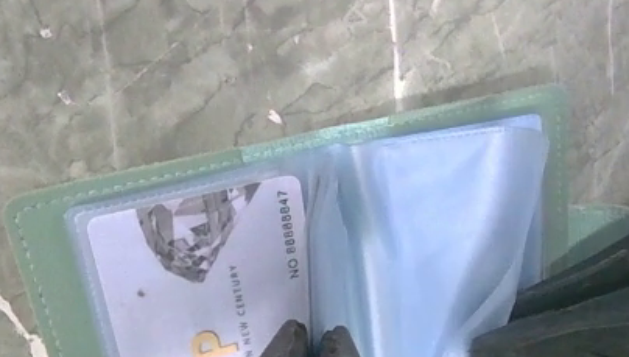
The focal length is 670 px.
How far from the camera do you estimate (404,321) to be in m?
0.20

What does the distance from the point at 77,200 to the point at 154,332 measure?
0.132 feet

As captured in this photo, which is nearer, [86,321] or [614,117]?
[86,321]

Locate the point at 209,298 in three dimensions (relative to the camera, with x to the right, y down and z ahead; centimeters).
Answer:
(-2.8, 3.3, 18.2)

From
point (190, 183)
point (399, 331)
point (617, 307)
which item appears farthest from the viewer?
point (399, 331)

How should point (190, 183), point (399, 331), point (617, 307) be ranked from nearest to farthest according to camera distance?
point (617, 307), point (190, 183), point (399, 331)

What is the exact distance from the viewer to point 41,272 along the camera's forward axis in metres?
0.17

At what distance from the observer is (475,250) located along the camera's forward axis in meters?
0.21

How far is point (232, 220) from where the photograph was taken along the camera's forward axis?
18.2 centimetres

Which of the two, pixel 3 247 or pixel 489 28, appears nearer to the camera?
pixel 3 247

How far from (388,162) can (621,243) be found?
0.227 ft

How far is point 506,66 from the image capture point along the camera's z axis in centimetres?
20.6

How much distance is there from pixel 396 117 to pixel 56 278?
10.2cm

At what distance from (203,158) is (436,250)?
75mm

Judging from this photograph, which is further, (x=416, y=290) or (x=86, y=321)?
(x=416, y=290)

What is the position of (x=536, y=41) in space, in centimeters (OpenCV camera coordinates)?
(6.8, -4.1, 20.7)

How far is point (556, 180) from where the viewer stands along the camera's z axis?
217mm

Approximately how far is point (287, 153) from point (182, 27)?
0.04 metres

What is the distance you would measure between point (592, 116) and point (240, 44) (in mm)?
117

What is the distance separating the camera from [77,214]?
0.17 m

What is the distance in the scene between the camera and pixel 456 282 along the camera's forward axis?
0.20 meters

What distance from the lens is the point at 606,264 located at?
0.18 m

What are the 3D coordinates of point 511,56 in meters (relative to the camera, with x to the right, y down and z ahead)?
(0.060, -0.036, 0.206)
